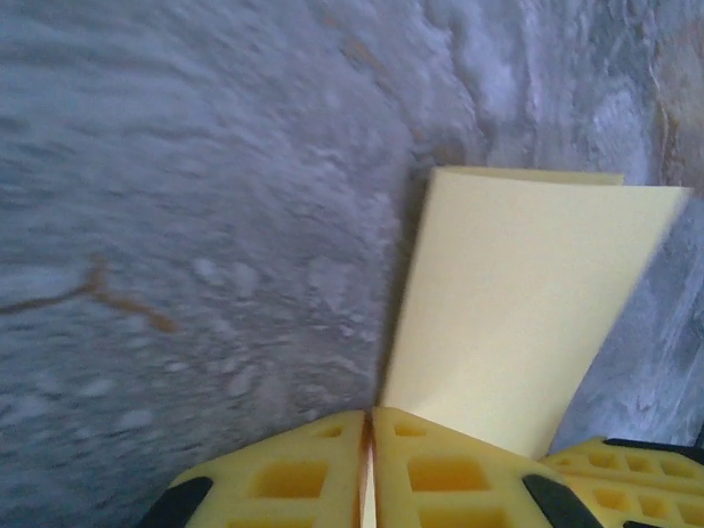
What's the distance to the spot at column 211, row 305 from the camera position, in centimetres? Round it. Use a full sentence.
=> Measured from the camera, the spot at column 211, row 305 is 6 cm away.
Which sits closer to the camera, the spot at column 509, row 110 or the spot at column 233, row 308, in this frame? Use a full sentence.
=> Measured from the camera, the closer of the spot at column 509, row 110 and the spot at column 233, row 308 is the spot at column 233, row 308.
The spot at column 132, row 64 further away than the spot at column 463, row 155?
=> no
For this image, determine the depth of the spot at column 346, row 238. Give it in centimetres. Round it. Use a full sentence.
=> From the viewpoint of this photo, the spot at column 346, row 238 is 8 cm away.
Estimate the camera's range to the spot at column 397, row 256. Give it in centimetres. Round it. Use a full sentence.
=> In this image, the depth of the spot at column 397, row 256 is roughly 8 cm.
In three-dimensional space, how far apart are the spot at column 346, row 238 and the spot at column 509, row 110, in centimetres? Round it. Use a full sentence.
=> The spot at column 509, row 110 lies at a distance from the spot at column 346, row 238 of about 5 cm.
